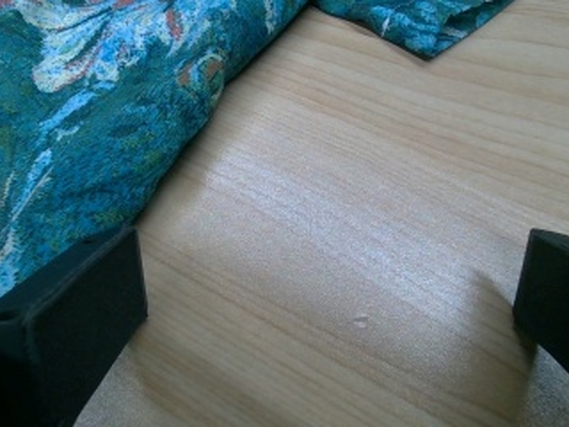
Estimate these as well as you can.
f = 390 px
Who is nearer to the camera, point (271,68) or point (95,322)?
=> point (95,322)
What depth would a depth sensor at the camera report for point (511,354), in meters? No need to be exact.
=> 0.09
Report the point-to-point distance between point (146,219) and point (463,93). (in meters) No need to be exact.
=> 0.11
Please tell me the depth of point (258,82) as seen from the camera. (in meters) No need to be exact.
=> 0.13
